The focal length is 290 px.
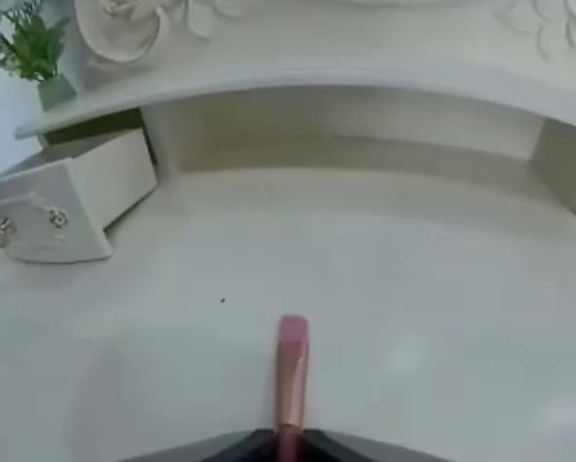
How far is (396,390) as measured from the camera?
0.361 ft

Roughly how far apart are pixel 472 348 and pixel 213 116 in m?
0.335

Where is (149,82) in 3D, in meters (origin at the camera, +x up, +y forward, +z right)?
(0.154, 0.268, -0.137)

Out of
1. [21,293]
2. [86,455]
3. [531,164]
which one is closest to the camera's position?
[86,455]

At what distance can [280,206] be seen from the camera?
0.741 ft

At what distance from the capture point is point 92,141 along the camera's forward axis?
0.827 feet

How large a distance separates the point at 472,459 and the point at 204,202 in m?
0.245

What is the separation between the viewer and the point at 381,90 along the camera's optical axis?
287 millimetres

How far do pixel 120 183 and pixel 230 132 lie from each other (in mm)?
159

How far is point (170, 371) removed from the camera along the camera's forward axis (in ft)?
0.404

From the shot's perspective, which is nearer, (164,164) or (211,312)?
(211,312)

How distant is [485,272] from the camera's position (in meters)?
0.161

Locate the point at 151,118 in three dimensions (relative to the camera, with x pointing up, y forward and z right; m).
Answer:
(0.105, 0.245, -0.122)

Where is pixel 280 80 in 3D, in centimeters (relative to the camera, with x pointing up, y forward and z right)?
(10.8, 20.1, -0.5)

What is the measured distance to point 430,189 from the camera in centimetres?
23.7

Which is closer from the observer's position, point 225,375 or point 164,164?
point 225,375

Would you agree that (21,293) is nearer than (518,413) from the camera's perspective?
No

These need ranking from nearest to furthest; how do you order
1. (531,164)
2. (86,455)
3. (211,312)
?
(86,455), (211,312), (531,164)

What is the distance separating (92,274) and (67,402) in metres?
0.097

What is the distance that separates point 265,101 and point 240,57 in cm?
5.4

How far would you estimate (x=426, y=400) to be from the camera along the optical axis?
4.12 inches

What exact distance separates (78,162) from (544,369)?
1.003ft

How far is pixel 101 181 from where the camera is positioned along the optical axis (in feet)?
0.656
